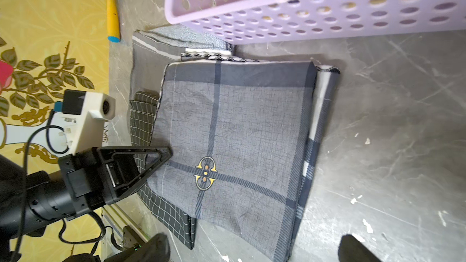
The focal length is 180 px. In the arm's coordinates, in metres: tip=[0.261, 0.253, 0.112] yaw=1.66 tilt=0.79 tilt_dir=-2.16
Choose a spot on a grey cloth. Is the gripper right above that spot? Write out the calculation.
Grey cloth: at (240, 114)
Going straight down, the gripper lands at: (317, 195)
Offset right in the image ≈ -0.084 m
Offset up in the image ≈ 0.078 m
Image right, in the arm's axes = (cos(yaw), sin(yaw)) = (cos(1.66), sin(1.66)) = (-0.089, 0.996)
Image up, in the arm's axes = (-sin(yaw), cos(yaw)) = (-0.996, -0.089)
Move = offset right × image right + offset up × image up = -0.084 × (-0.089, 0.996) + 0.078 × (-0.996, -0.089) = (-0.070, -0.091) m
New position = tip + move = (0.261, 0.253) + (-0.070, -0.091) = (0.191, 0.162) m
Length of the move = √((-0.070)² + (-0.091)²) = 0.115 m
Lined up (within 0.02 m)? 0.115 ≥ 0.02, so no
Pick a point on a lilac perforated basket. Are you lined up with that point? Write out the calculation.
Lilac perforated basket: at (337, 6)
Going straight down, the gripper lands at: (317, 195)
Offset right in the image ≈ 0.030 m
Offset up in the image ≈ 0.130 m
Image right, in the arm's axes = (cos(yaw), sin(yaw)) = (cos(1.66), sin(1.66)) = (-0.089, 0.996)
Image up, in the arm's axes = (-sin(yaw), cos(yaw)) = (-0.996, -0.089)
Move = offset right × image right + offset up × image up = 0.030 × (-0.089, 0.996) + 0.130 × (-0.996, -0.089) = (-0.132, 0.018) m
New position = tip + move = (0.261, 0.253) + (-0.132, 0.018) = (0.129, 0.271) m
Length of the move = √((-0.132)² + 0.018²) = 0.133 m
Lined up (within 0.02 m)? 0.133 ≥ 0.02, so no
